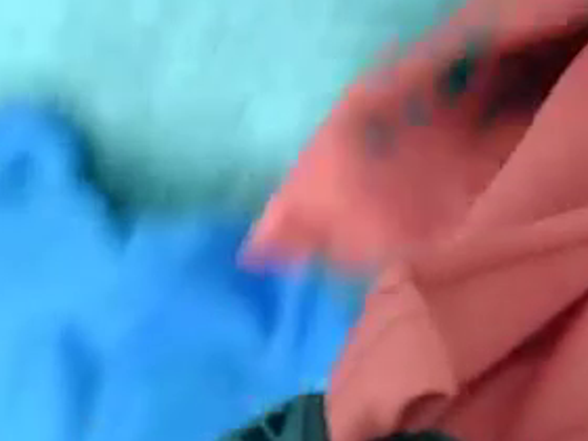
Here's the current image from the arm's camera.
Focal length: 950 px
The spot at pixel column 97, row 192 appears at a camera distance of 285 millimetres.
The vector from the spot at pixel column 97, row 192 to the spot at pixel column 190, row 217 has a length of 29 millimetres.
In this photo, of the spot at pixel column 179, row 257 and the spot at pixel column 55, row 112, the more distant one is the spot at pixel column 55, row 112.
Between the spot at pixel column 416, row 106 and the spot at pixel column 99, row 61, the nearer to the camera turns out to be the spot at pixel column 416, row 106.
The range from the camera to the spot at pixel column 169, row 1 is 281 millimetres.
A string stretched from the spot at pixel column 55, row 112 to the spot at pixel column 179, row 257 would measure 71 millimetres.
